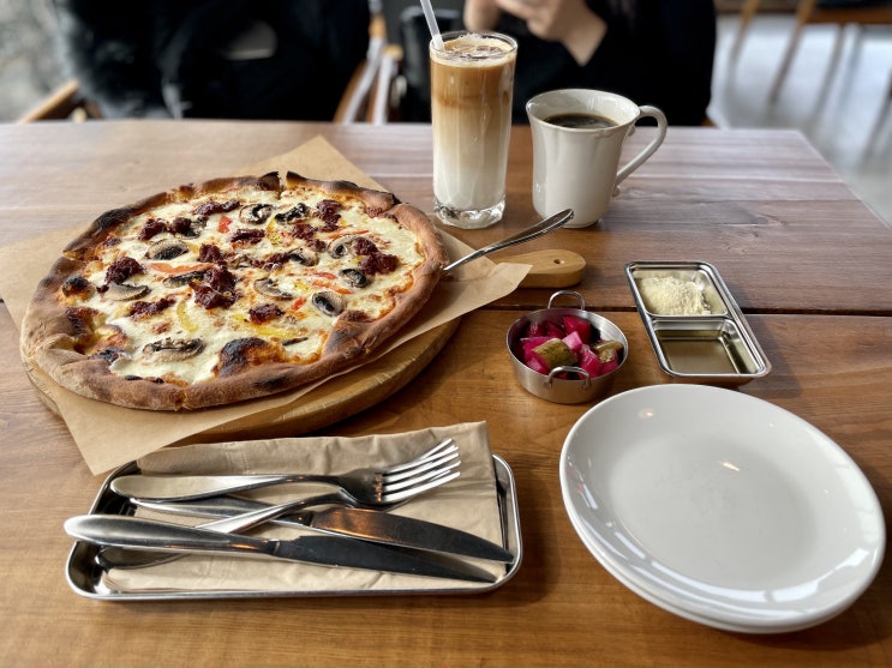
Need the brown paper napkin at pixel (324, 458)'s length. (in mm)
It's about 216 millimetres long.
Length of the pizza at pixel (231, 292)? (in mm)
Approximately 304 millimetres.
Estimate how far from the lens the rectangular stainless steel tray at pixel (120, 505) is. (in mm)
Roughly 501 millimetres.
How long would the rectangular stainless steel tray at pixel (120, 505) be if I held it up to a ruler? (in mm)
It's 232 millimetres long.
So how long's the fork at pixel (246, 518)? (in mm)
I make the fork at pixel (246, 518) about 187 millimetres.
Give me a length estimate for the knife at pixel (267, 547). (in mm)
214 millimetres, roughly.
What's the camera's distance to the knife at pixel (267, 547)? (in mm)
Depth: 459 millimetres.
